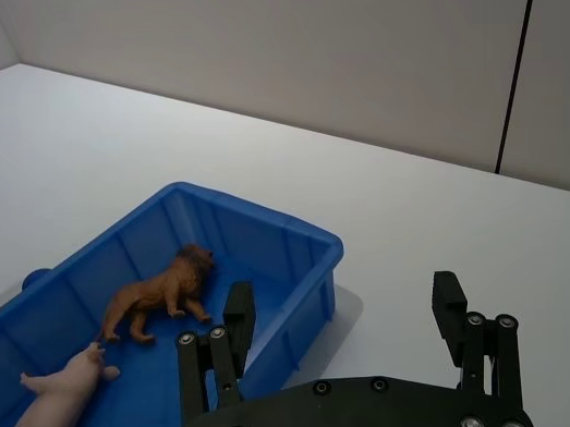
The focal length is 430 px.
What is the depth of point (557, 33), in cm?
37.6
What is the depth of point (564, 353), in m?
0.30
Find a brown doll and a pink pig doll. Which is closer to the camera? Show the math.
Brown doll: pixel (178, 284), depth ≈ 33.7 cm
Pink pig doll: pixel (64, 392), depth ≈ 27.4 cm
Comparison: 27.4 < 33.7
Answer: pink pig doll
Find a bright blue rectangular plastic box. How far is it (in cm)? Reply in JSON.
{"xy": [265, 246], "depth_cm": 35.5}
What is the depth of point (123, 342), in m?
0.33
